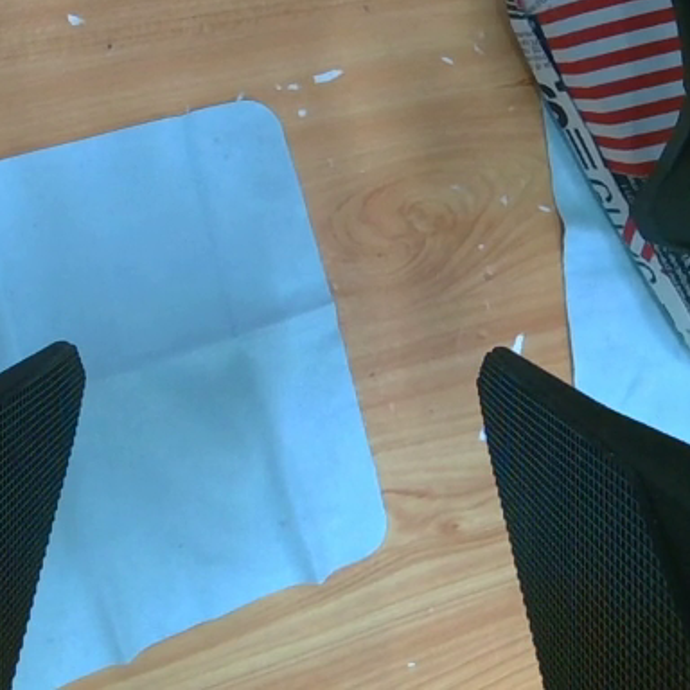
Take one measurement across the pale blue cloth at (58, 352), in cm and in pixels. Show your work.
True size ≈ 13.3 cm
Opposite edges: (3, 161), (145, 647)
Apparent size = sqrt((145 - 3)^2 + (647 - 161)^2) = 506 px
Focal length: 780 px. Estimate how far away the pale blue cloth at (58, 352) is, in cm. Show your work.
Depth = focal length * true size / apparent size = 780 * 13.3 / 506 = 20.5 cm
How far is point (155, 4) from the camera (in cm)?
20.7
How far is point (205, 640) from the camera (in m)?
0.210
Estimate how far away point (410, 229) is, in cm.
22.7
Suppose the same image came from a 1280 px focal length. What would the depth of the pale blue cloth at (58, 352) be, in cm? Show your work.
Depth = focal length * true size / apparent size = 1280 * 13.3 / 506 = 33.6 cm
